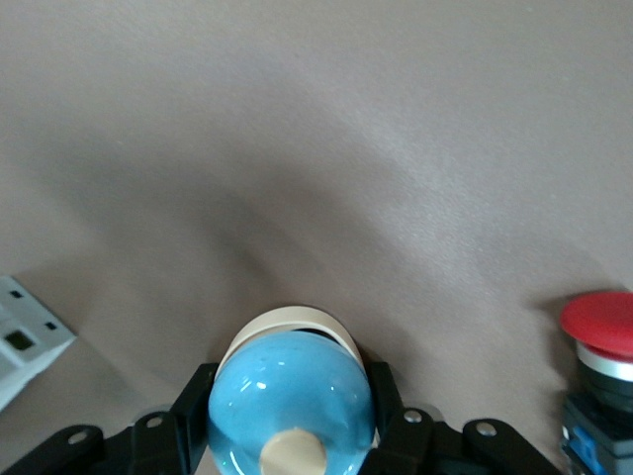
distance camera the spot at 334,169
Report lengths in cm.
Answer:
14.0 cm
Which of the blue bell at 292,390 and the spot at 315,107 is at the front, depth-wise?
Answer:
the blue bell at 292,390
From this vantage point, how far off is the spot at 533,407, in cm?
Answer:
15.1 cm
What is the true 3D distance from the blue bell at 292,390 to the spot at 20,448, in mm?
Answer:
131 mm
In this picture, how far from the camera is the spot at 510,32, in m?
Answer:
0.133 m
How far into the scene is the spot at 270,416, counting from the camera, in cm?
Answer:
11.3 cm
